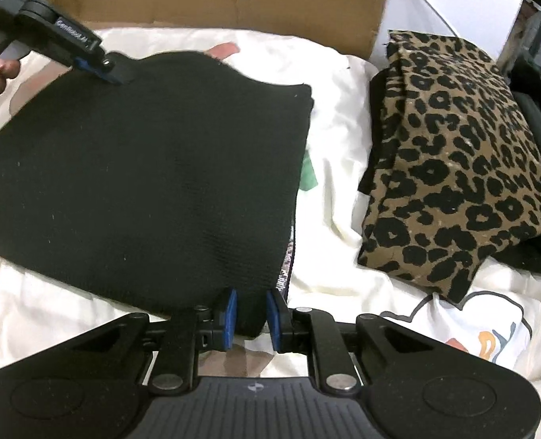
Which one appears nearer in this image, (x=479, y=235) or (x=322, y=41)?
(x=479, y=235)

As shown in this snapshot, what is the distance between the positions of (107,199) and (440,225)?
0.776 feet

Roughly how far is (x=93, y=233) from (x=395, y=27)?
47.5 centimetres

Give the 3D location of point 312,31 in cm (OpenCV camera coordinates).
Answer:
(7.2, -30.6, 40.5)

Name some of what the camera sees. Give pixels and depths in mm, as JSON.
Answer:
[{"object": "white printed bedsheet", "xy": [344, 179], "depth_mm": 234}, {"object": "folded leopard-print garment", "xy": [455, 155], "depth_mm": 199}, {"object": "folded black garment", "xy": [134, 179], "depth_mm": 190}]

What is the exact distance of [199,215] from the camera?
182mm

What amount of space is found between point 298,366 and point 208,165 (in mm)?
144

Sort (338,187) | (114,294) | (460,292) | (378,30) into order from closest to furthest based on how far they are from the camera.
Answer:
(114,294), (460,292), (338,187), (378,30)

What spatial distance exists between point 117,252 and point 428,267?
200 mm

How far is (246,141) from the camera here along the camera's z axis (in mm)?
223

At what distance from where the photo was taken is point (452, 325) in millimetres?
163

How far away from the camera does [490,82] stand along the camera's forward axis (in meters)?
0.270

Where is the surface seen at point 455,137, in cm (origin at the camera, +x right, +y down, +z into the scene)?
(15.3, -6.8, 20.2)

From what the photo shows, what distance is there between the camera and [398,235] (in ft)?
0.625

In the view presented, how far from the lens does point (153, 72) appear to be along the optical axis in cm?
24.4

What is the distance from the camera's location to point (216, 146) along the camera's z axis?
8.40 inches

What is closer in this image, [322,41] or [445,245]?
[445,245]

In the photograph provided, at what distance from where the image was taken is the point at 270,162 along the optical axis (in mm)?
216
